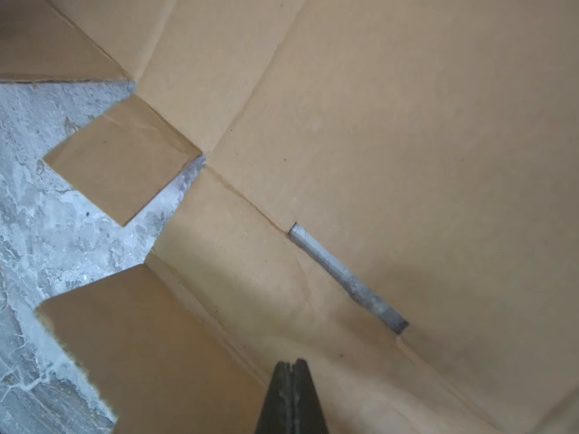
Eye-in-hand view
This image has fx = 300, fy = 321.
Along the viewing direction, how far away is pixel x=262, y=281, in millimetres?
About 133 millimeters

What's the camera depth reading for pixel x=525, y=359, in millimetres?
About 103 millimeters

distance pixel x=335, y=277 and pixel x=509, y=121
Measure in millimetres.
About 80 millimeters

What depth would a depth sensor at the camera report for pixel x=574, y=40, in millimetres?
About 90 millimeters

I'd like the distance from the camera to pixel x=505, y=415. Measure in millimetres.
About 107 millimeters

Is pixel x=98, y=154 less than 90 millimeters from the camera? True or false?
False

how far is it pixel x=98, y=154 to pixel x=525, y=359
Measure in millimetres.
About 177 millimeters

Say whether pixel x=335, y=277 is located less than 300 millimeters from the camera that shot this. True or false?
True

